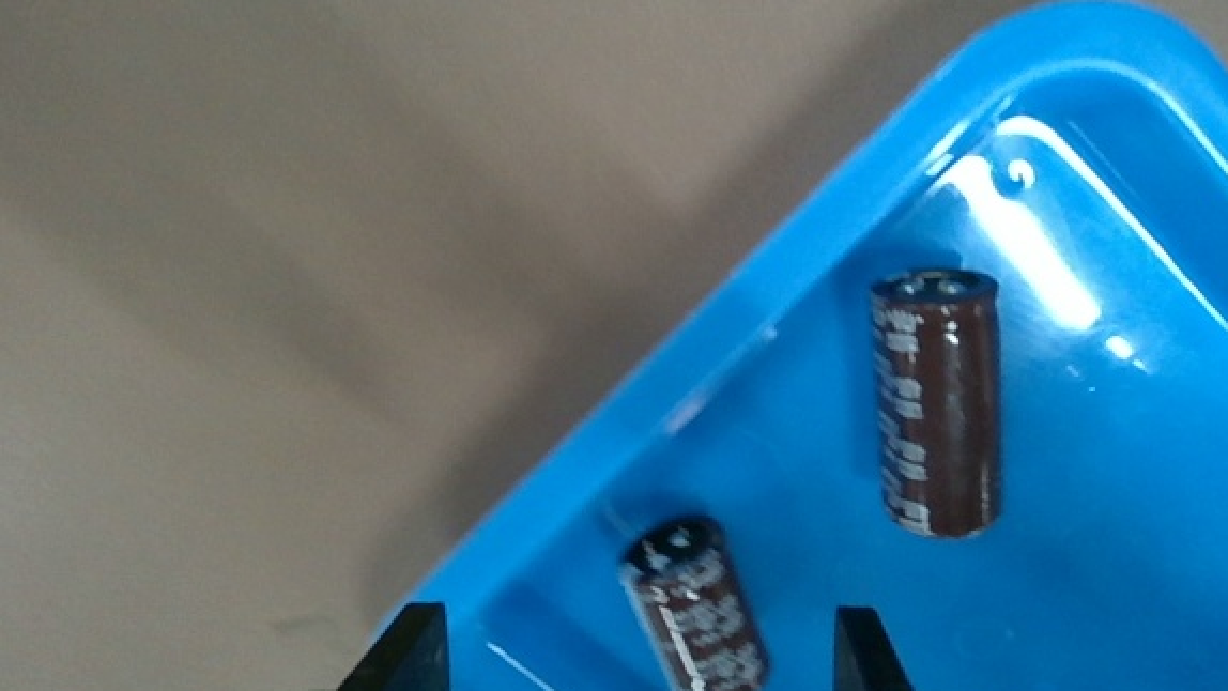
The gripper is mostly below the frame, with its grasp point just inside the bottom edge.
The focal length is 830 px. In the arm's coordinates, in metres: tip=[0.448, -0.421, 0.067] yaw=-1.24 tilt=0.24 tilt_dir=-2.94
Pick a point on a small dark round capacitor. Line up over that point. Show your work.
Small dark round capacitor: at (933, 315)
Where the gripper would land: (661, 491)
Error right in the picture ≈ 0.065 m
Error up in the picture ≈ 0.059 m
Picture right, in the arm's axes = (cos(yaw), sin(yaw)) = (cos(-1.24), sin(-1.24)) = (0.325, -0.946)
Picture up, in the arm's axes = (-sin(yaw), cos(yaw)) = (0.946, 0.325)
Move = error right × picture right + error up × picture up = 0.065 × (0.325, -0.946) + 0.059 × (0.946, 0.325) = (0.077, -0.042) m
Target = tip + move = (0.448, -0.421) + (0.077, -0.042) = (0.525, -0.463) m
Distance to move = √(0.077² + (-0.042)²) = 0.088 m
Lined up to begin with (within 0.02 m)? 0.088 ≥ 0.02, so no
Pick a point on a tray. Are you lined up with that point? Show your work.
Tray: at (1162, 587)
Where the gripper would land: (661, 491)
Error right in the picture ≈ 0.144 m
Error up in the picture ≈ -0.031 m
Picture right, in the arm's axes = (cos(yaw), sin(yaw)) = (cos(-1.24), sin(-1.24)) = (0.325, -0.946)
Picture up, in the arm's axes = (-sin(yaw), cos(yaw)) = (0.946, 0.325)
Move = error right × picture right + error up × picture up = 0.144 × (0.325, -0.946) + (-0.031) × (0.946, 0.325) = (0.017, -0.146) m
Target = tip + move = (0.448, -0.421) + (0.017, -0.146) = (0.465, -0.567) m
Distance to move = √(0.017² + (-0.146)²) = 0.147 m
Lined up (within 0.02 m)? 0.147 ≥ 0.02, so no
